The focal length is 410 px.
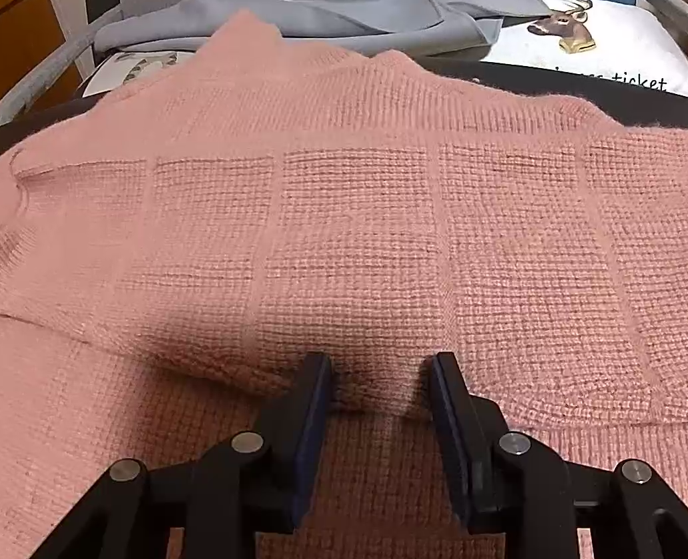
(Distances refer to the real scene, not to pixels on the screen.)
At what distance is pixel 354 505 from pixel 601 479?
0.217 ft

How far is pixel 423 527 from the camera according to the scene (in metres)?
0.096

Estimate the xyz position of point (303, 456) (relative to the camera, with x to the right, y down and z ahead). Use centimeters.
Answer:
(-0.9, 3.6, 7.8)

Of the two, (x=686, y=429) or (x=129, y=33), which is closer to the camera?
(x=686, y=429)

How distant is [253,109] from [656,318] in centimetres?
21.8

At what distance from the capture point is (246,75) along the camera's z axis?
238 mm

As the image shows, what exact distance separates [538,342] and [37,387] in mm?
192

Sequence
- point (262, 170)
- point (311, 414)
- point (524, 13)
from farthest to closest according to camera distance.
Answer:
point (524, 13), point (262, 170), point (311, 414)

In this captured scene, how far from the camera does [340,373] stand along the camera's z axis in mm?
123

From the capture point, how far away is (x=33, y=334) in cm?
14.8

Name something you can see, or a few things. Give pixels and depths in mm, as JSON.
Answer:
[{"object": "pink sweater", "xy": [352, 217], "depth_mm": 153}]

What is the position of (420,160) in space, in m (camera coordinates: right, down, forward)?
(0.031, -0.049, 0.161)

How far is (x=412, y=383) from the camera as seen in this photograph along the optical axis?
11.8 cm

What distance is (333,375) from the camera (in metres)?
0.118

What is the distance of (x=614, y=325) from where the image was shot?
11.5 centimetres

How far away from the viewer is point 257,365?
12.7cm

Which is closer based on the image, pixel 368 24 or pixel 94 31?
pixel 368 24

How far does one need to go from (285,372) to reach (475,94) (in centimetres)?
16.4
